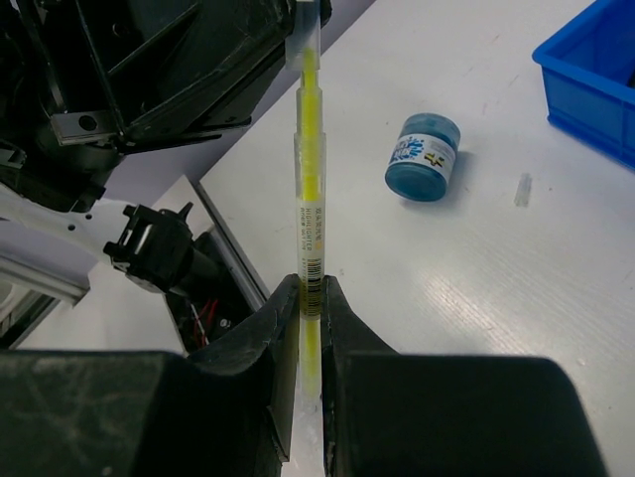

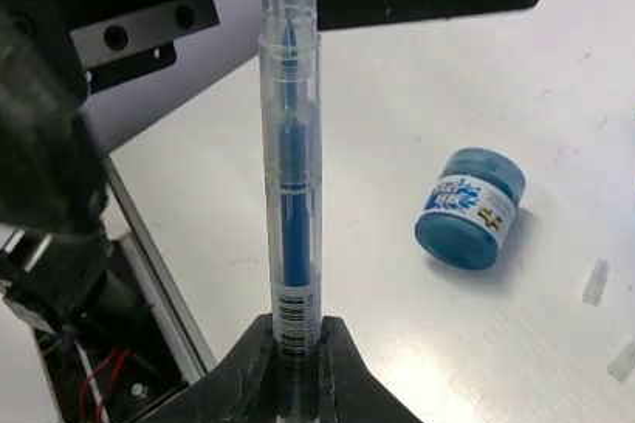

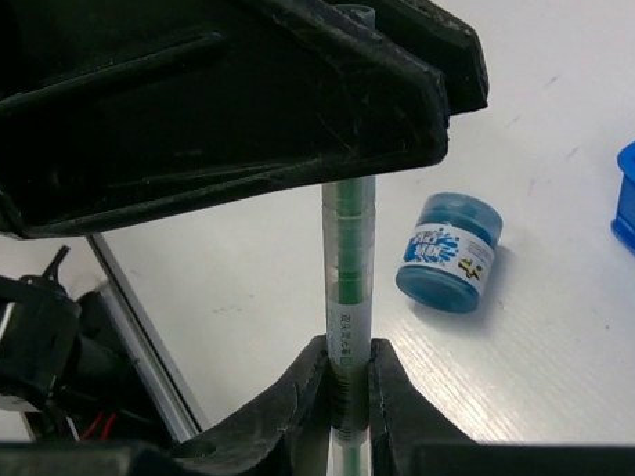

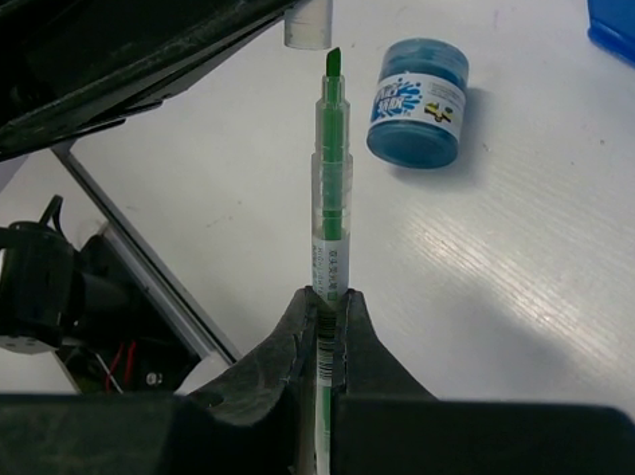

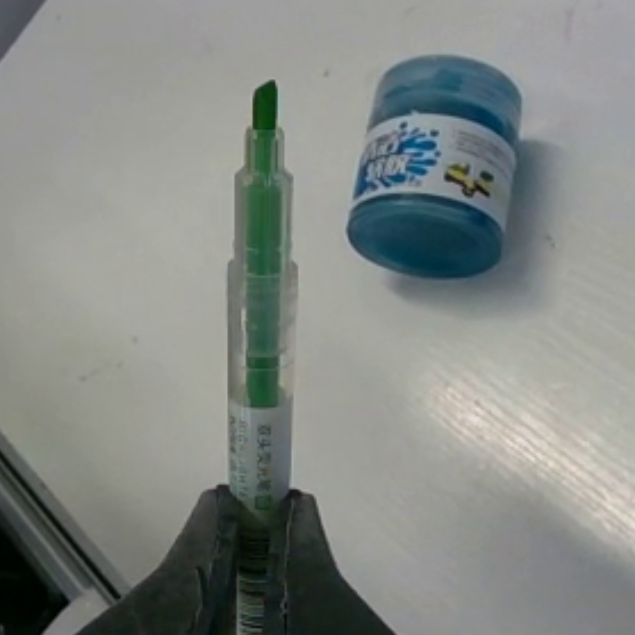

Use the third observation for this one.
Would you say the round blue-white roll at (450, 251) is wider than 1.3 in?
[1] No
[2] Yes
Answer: [2] Yes
